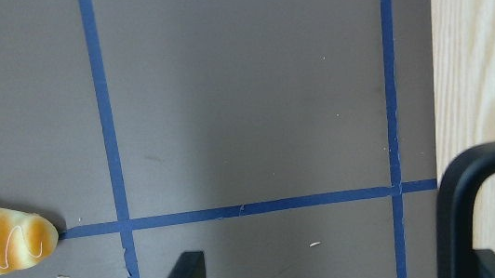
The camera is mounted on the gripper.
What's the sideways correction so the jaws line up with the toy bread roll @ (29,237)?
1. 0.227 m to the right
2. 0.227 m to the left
2.
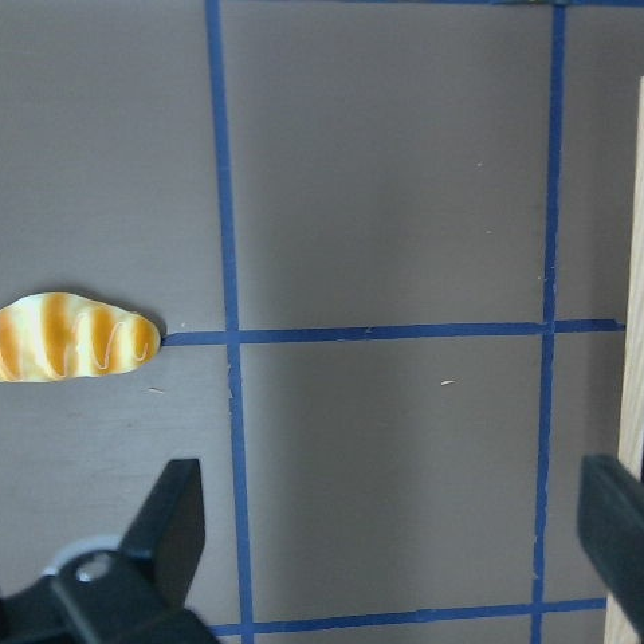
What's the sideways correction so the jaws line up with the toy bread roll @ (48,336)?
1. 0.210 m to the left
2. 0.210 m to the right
1.
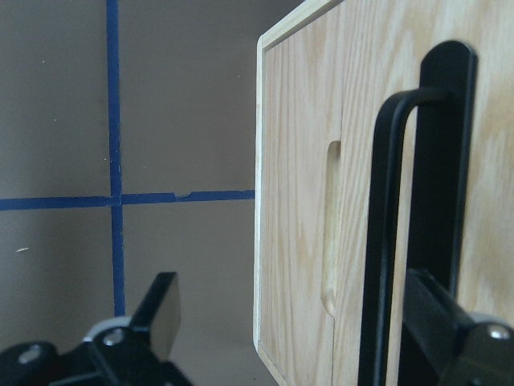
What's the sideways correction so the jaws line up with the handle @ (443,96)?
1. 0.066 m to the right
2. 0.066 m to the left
1.
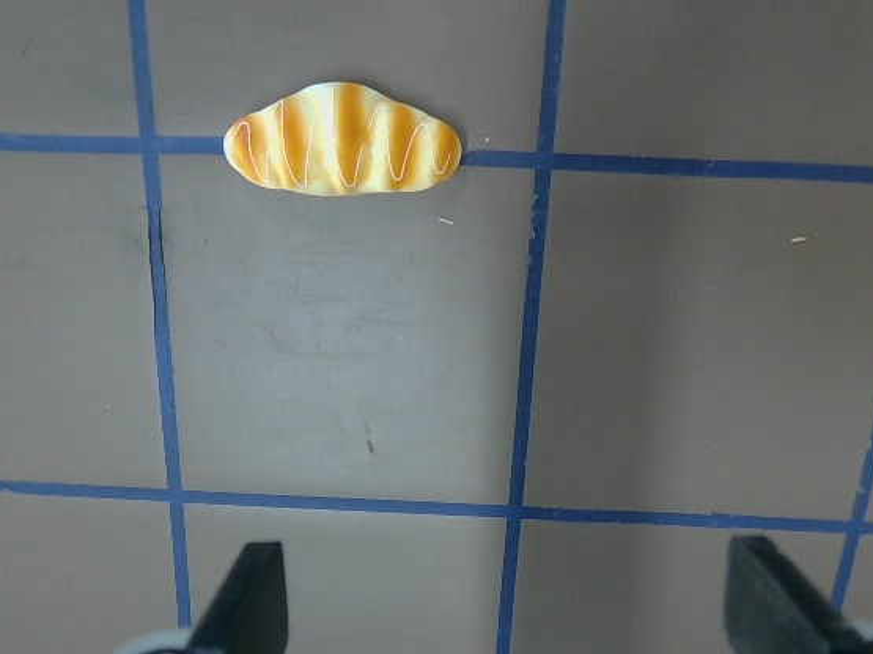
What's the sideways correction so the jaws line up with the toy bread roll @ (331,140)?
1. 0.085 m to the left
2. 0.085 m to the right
1.
